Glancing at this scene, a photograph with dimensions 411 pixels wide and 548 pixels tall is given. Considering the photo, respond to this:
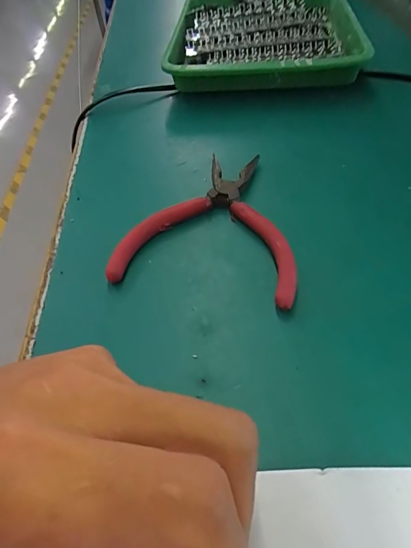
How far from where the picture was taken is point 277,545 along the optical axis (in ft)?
0.402

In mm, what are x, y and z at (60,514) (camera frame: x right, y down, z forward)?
(-29, 48, 78)

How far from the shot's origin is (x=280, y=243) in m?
0.200

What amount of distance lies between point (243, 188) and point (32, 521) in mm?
200

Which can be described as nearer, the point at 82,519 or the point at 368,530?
the point at 82,519

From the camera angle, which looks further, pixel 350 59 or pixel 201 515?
pixel 350 59

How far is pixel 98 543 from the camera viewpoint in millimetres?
80

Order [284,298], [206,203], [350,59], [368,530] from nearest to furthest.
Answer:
[368,530], [284,298], [206,203], [350,59]

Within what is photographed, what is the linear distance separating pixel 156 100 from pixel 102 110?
0.047m

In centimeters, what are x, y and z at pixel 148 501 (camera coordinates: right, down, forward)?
(-1.2, 4.7, 8.0)

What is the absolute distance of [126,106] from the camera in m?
0.319

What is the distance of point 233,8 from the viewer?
385 millimetres

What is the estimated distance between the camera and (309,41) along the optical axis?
1.115 feet

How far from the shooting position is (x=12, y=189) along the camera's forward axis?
1.474 metres

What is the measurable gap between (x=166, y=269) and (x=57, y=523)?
0.472ft

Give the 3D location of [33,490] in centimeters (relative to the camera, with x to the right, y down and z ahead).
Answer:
(-3.4, 4.3, 7.8)

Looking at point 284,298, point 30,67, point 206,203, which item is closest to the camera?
point 284,298

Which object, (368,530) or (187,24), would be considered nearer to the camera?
(368,530)

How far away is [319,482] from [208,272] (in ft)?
0.358

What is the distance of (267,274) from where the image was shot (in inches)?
7.79

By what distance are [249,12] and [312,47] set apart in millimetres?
91

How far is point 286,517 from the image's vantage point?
12.6cm
